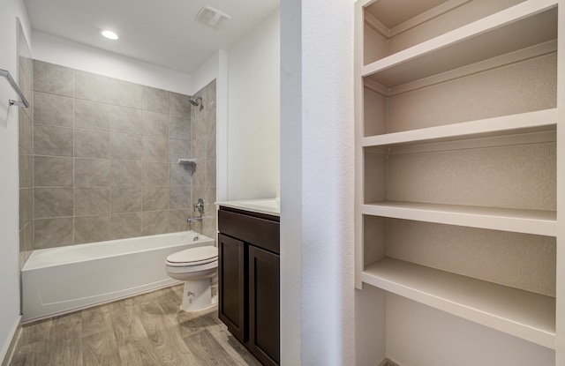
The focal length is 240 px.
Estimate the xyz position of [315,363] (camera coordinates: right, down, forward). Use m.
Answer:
(0.13, 0.69, 0.92)

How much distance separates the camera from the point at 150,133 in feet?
9.87

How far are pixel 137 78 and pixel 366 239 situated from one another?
10.3 feet

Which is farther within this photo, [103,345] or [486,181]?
[103,345]

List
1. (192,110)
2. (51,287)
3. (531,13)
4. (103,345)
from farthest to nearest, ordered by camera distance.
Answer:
(192,110)
(51,287)
(103,345)
(531,13)

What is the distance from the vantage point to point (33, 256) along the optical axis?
2.22 metres

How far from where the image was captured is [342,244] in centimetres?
103

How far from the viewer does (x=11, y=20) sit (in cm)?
163

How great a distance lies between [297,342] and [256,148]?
1.68m

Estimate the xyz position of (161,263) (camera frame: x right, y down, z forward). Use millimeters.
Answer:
(-1276, 845, 2557)

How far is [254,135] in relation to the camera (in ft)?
7.51

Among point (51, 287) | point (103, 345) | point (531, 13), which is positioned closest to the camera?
point (531, 13)

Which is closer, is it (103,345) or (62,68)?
(103,345)

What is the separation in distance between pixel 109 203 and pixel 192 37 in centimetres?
201

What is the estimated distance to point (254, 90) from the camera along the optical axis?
89.4 inches

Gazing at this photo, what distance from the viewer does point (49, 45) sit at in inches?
94.7

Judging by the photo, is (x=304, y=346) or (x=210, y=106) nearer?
(x=304, y=346)

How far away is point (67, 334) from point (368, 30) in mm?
2760

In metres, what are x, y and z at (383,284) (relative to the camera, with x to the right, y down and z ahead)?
(0.42, 0.42, 1.01)

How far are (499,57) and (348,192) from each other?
0.79 m

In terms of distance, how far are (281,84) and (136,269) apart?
2420 millimetres

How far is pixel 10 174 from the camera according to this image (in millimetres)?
1611

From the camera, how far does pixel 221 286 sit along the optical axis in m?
1.71
